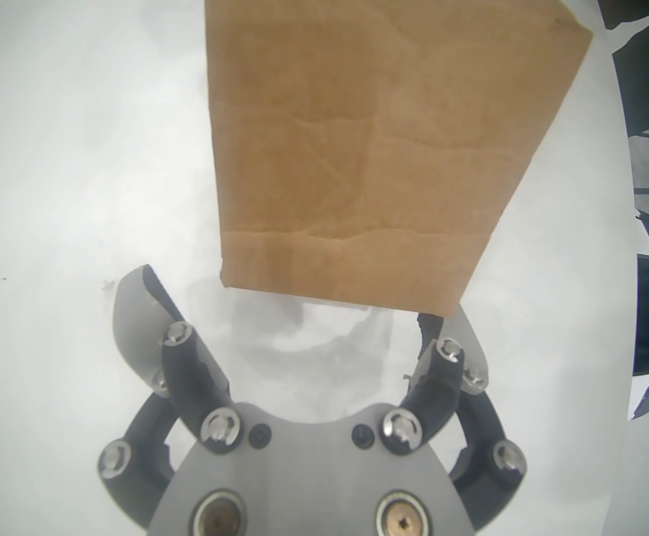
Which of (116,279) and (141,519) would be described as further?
(116,279)

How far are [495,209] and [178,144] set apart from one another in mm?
184

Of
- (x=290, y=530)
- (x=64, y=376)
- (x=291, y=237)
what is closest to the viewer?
(x=290, y=530)

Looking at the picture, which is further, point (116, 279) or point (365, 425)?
point (116, 279)

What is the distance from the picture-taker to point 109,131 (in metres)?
0.157

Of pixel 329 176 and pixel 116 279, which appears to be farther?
pixel 116 279

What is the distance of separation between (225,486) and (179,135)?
191 millimetres

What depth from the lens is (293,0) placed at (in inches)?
1.73

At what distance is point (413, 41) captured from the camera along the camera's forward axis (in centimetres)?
4.8

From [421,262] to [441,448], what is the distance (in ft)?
0.533

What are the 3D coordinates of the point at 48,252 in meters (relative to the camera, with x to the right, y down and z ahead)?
(-0.179, -0.010, 0.150)

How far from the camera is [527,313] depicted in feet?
0.564

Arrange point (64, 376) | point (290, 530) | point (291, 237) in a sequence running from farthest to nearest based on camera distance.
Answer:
point (64, 376) → point (291, 237) → point (290, 530)

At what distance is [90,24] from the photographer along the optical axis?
16.0 centimetres

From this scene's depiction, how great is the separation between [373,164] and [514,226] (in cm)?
17.6

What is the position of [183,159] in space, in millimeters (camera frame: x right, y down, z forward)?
(-89, -73, 160)

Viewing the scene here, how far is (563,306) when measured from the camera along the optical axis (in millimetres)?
174

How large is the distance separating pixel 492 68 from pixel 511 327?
0.181 metres

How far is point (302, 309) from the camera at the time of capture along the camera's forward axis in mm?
160

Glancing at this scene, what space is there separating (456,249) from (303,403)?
0.135m

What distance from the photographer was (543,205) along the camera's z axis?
0.178m

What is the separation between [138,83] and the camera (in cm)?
16.0

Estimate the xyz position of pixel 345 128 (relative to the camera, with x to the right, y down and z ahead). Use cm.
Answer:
(0.7, -3.3, 5.7)
